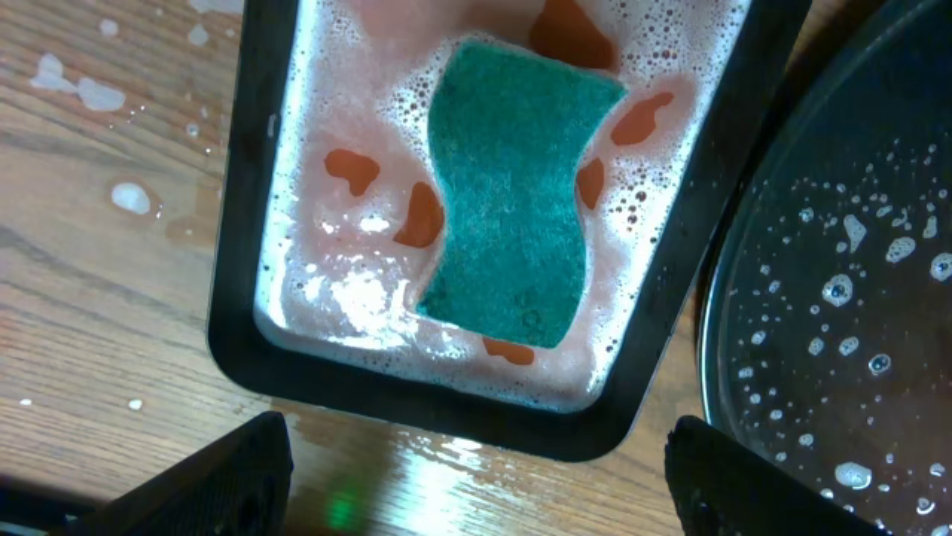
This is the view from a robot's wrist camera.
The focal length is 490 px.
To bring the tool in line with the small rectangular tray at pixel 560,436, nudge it right.
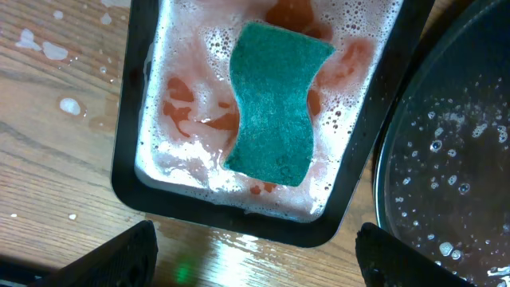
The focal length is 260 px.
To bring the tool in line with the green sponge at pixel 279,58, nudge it right.
